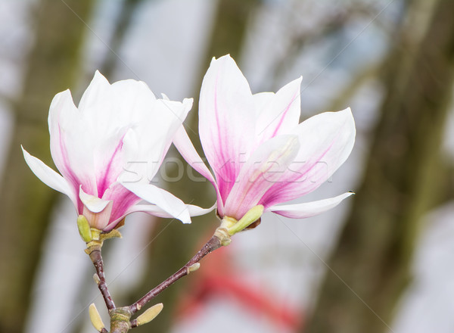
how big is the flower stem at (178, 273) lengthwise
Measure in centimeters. About 5.7 cm
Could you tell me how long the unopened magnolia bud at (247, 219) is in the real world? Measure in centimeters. About 2.4 cm
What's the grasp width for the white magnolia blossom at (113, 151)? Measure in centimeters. About 8.8 cm
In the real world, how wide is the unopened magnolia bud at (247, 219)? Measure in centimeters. About 0.6 cm
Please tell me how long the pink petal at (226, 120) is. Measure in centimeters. About 7.6 cm
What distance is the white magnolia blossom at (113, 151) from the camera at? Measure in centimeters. About 41.2 cm
